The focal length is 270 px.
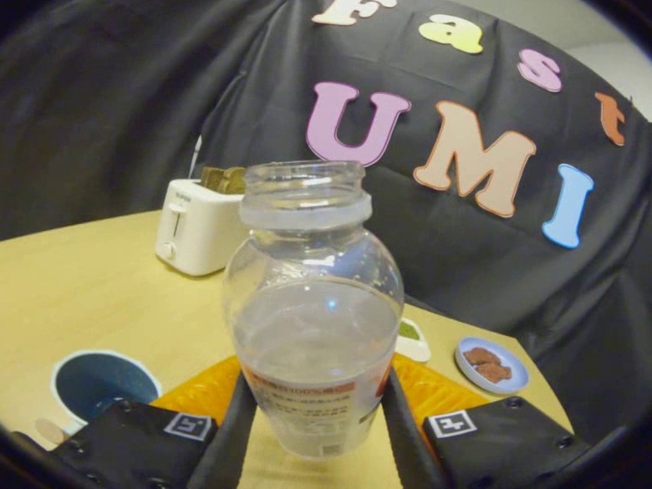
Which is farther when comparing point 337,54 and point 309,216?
point 337,54

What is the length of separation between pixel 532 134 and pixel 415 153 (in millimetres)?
420

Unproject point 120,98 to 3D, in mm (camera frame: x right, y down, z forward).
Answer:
(-596, -491, 510)

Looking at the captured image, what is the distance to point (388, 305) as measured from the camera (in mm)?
88

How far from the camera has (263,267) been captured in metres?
0.084

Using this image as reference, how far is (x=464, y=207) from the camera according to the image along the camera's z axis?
2.361 feet

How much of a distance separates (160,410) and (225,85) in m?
1.139

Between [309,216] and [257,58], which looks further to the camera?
[257,58]

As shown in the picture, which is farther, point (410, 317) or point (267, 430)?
point (410, 317)

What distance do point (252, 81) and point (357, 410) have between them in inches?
45.31

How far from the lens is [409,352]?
40.5 cm

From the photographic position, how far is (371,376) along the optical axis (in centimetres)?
8.8

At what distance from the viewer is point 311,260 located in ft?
0.271

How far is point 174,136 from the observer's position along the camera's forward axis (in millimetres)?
781

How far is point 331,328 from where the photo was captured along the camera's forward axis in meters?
0.079

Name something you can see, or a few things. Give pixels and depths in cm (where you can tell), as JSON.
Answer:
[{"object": "white toaster", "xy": [196, 226], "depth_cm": 41.0}, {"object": "pale blue plate", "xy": [508, 385], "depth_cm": 35.3}, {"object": "small white dish", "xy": [411, 338], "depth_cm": 44.4}, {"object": "table", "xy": [58, 294]}, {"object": "bottle", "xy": [312, 310], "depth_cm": 7.9}, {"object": "cup", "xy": [105, 385]}]

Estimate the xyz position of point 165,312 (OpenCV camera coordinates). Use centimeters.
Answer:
(-22.5, 10.9, 32.8)

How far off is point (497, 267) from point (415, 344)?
1.538 feet
